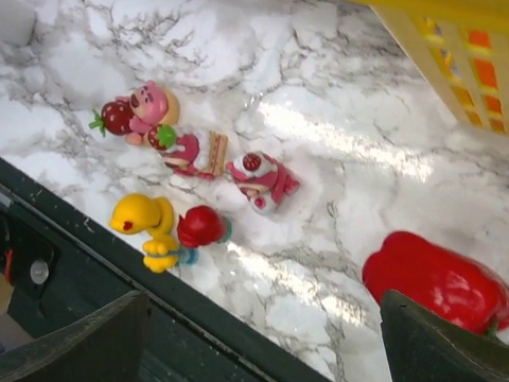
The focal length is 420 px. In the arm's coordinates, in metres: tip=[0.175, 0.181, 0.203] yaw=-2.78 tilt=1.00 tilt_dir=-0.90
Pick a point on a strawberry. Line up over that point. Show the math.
Strawberry: at (115, 116)
Where the gripper would land: (362, 284)
Gap right in the picture ~ -0.216 m
Gap up in the picture ~ 0.149 m
Picture right, in the arm's axes = (cos(yaw), sin(yaw)) = (cos(-2.78), sin(-2.78)) = (-0.935, -0.354)
Picture up, in the arm's axes = (-sin(yaw), cos(yaw)) = (0.354, -0.935)
Move = gap right * picture right + gap up * picture up = -0.216 * (-0.935, -0.354) + 0.149 * (0.354, -0.935) = (0.255, -0.063) m
Goal = tip + move = (0.175, 0.181) + (0.255, -0.063) = (0.430, 0.118) m
Distance to move = sqrt(0.255**2 + (-0.063)**2) = 0.263 m
Lined up to begin with (within 0.02 m)? 0.263 >= 0.02, so no
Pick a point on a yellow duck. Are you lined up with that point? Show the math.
Yellow duck: at (139, 213)
Where the gripper would land: (362, 284)
Gap right in the picture ~ -0.193 m
Gap up in the picture ~ 0.060 m
Picture right, in the arm's axes = (cos(yaw), sin(yaw)) = (cos(-2.78), sin(-2.78)) = (-0.935, -0.354)
Picture up, in the arm's axes = (-sin(yaw), cos(yaw)) = (0.354, -0.935)
Move = gap right * picture right + gap up * picture up = -0.193 * (-0.935, -0.354) + 0.060 * (0.354, -0.935) = (0.202, 0.012) m
Goal = tip + move = (0.175, 0.181) + (0.202, 0.012) = (0.377, 0.193) m
Distance to move = sqrt(0.202**2 + 0.012**2) = 0.202 m
Lined up (within 0.02 m)? 0.202 >= 0.02, so no
